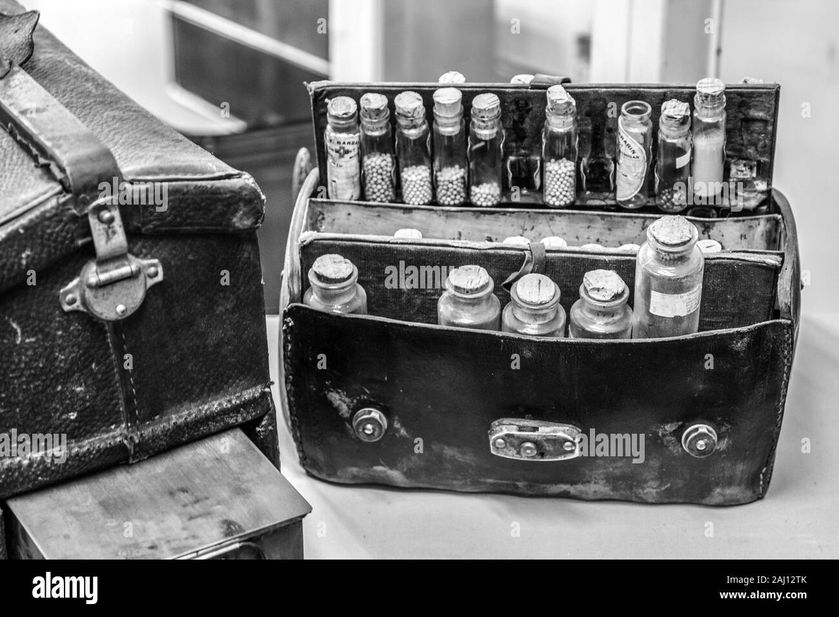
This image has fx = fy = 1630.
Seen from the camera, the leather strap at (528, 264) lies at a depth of 876 mm.
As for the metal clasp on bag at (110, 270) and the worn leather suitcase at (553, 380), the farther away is the worn leather suitcase.
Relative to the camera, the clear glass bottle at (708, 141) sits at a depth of 947 mm.
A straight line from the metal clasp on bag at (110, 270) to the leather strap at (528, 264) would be 243 mm long.
